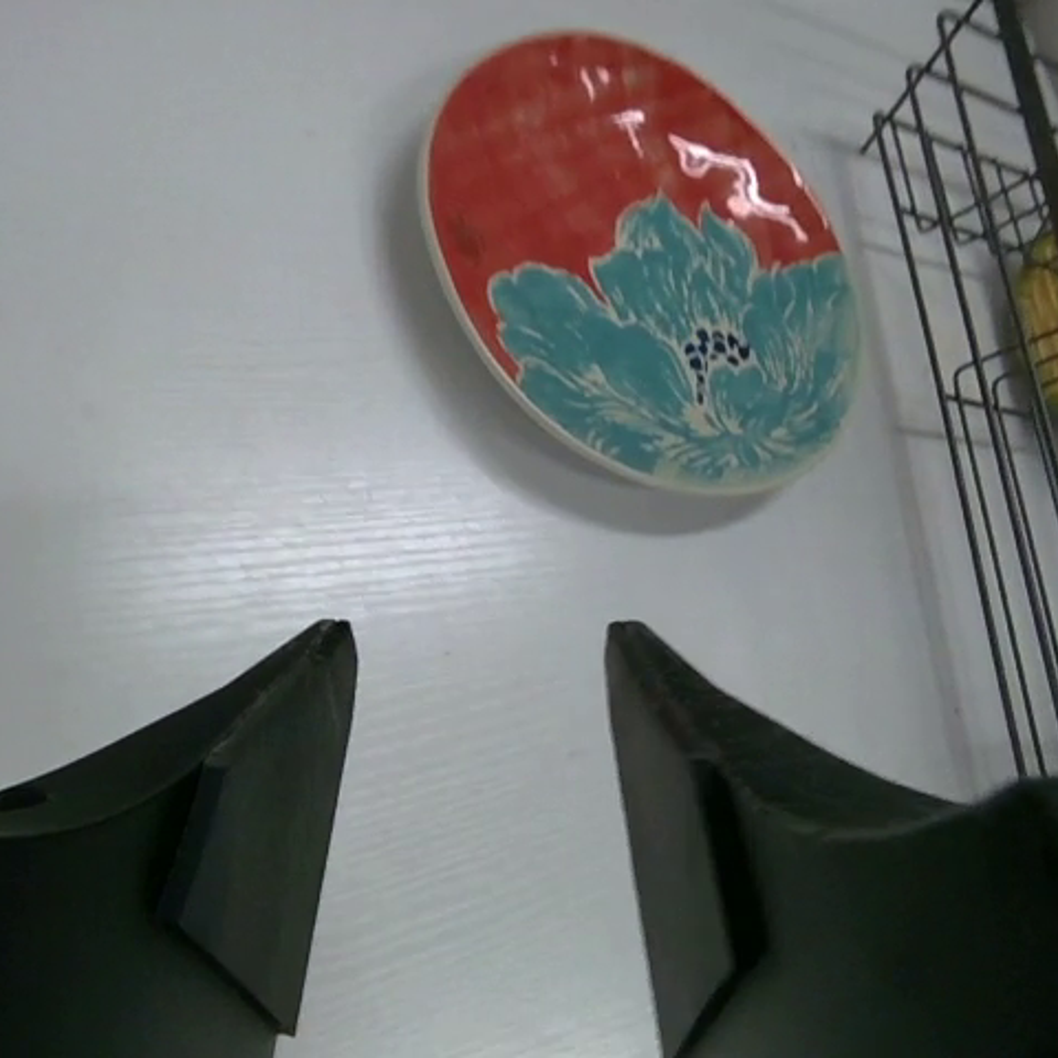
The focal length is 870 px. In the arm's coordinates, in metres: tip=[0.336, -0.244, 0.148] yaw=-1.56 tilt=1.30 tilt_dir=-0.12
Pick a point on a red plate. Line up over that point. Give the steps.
Red plate: pixel (638, 265)
Going straight down, the gripper lands at: (303, 742)
Offset right in the image ~ 0.121 m
Offset up in the image ~ 0.206 m
Image right, in the arm's axes = (cos(yaw), sin(yaw)) = (cos(-1.56), sin(-1.56)) = (0.011, -1.000)
Image up, in the arm's axes = (-sin(yaw), cos(yaw)) = (1.000, 0.011)
Move = offset right * image right + offset up * image up = 0.121 * (0.011, -1.000) + 0.206 * (1.000, 0.011) = (0.207, -0.119) m
New position = tip + move = (0.336, -0.244) + (0.207, -0.119) = (0.543, -0.363) m
Distance to move = sqrt(0.207**2 + (-0.119)**2) = 0.239 m
Already lined up (within 0.02 m)? 0.239 >= 0.02, so no
